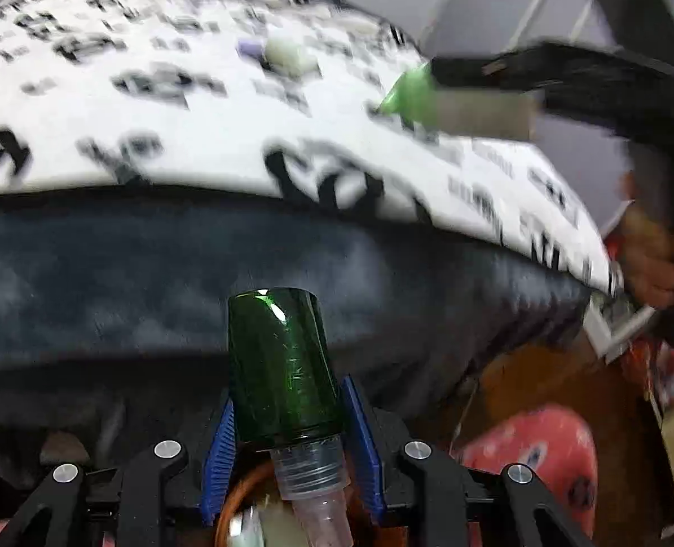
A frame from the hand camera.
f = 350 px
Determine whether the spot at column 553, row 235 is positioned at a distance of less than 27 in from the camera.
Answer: yes
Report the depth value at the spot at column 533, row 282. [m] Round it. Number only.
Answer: 0.32
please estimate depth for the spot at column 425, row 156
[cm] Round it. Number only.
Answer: 32
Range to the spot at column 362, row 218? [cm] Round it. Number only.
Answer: 22
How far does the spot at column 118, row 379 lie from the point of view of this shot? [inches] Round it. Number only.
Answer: 6
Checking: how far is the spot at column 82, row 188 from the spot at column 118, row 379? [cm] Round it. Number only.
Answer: 10
